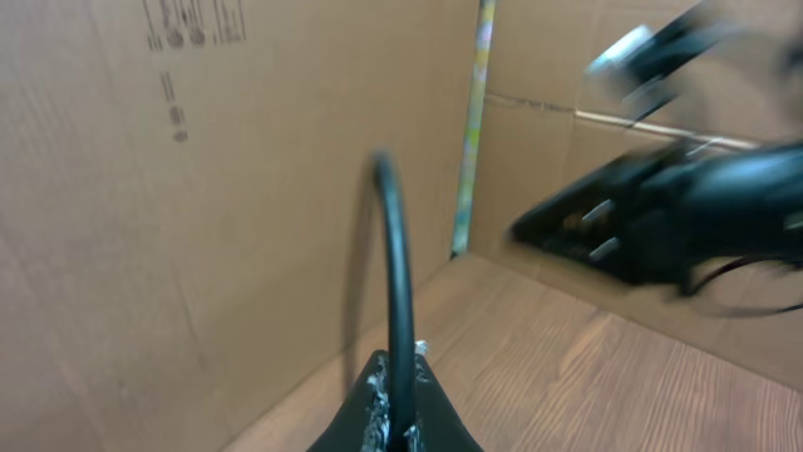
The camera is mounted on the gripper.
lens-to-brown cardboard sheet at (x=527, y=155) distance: 94cm.
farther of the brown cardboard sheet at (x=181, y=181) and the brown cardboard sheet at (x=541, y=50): The brown cardboard sheet at (x=541, y=50).
